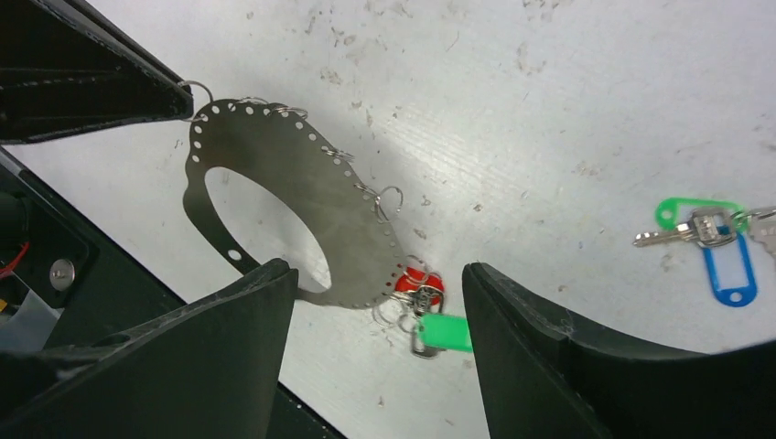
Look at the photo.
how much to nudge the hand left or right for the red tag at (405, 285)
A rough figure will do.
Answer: Right: 2 centimetres.
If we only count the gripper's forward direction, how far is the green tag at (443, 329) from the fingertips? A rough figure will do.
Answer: Approximately 4 centimetres.
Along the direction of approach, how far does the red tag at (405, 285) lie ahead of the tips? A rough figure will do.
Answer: Approximately 7 centimetres.
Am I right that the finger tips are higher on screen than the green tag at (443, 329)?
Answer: Yes.
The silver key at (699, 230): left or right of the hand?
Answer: Right.
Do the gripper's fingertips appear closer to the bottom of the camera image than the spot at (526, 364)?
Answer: No.
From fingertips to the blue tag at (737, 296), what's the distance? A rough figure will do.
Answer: Approximately 23 centimetres.
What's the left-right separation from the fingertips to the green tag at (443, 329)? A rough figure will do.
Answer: Right: 4 centimetres.
